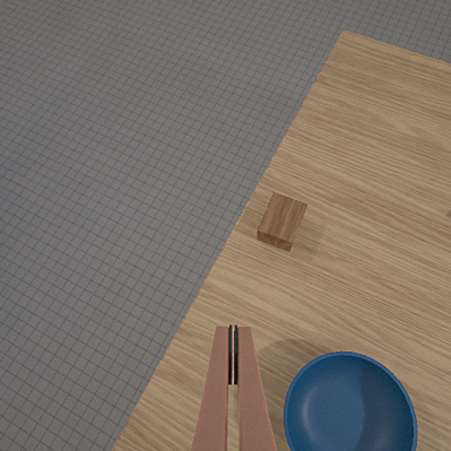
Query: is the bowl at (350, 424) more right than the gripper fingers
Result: yes
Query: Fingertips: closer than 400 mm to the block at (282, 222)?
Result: yes
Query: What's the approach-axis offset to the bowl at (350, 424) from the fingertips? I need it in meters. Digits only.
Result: 0.097
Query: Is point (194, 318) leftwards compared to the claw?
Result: yes
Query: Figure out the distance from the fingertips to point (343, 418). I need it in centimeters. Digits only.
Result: 19.0
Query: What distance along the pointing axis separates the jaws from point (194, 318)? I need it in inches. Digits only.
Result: 6.2
